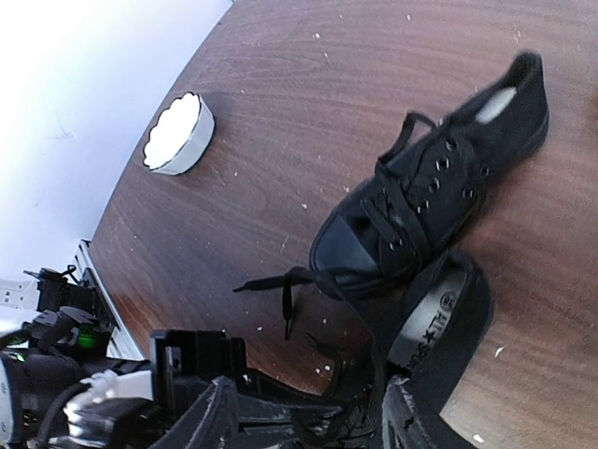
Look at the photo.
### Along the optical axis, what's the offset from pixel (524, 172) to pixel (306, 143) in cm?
13.3 cm.

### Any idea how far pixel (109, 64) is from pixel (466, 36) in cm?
66.7 cm.

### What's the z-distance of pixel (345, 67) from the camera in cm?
36.0 cm.

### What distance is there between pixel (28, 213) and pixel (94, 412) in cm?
70.5 cm.

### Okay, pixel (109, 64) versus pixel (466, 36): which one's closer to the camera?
Pixel (466, 36).

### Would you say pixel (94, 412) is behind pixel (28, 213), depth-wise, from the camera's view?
No.

